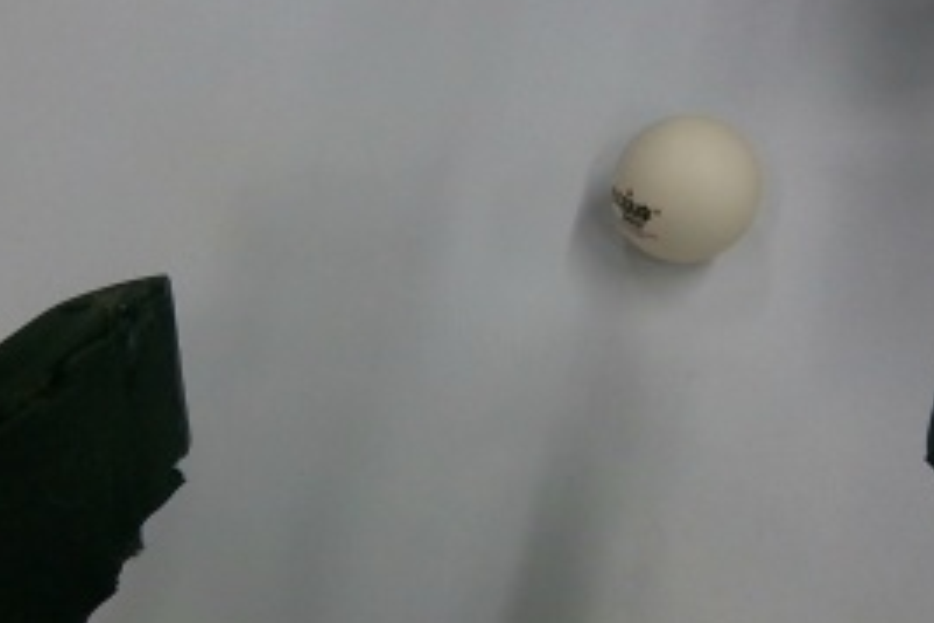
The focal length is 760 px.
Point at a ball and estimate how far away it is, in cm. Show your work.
Location: (683, 187)
Edge pixels: (632, 242), (736, 138)
Span in the image = √((736 - 632)² + (242 - 138)²) = 147 px
Real span ≈ 3.8 cm
Distance = focal length · real span / span in the image = 760 · 3.8 / 147 = 19.6 cm
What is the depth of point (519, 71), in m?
0.255
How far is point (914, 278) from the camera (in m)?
0.217
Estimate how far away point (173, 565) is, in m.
0.196
